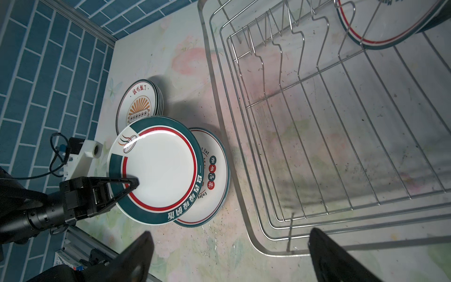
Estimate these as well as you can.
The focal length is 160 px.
Pushing the dish rack seen at x=334, y=114 from its left side in the image, would it travel toward the middle or the edge of the photo?
Options: the edge | the middle
the edge
To group a napkin with the dish rack seen at x=334, y=114, which side of the photo, right or left, should it be placed on?
Options: right | left
right
Which image half, right or left, should the arm drop a lid in so it shares a side with the plate seen at x=155, y=153?
Options: right | left
left
Between the plate seen at x=155, y=153 and the image centre, which has the larger pixel x-coordinate, the object or the centre?
Options: the object | the centre
the centre
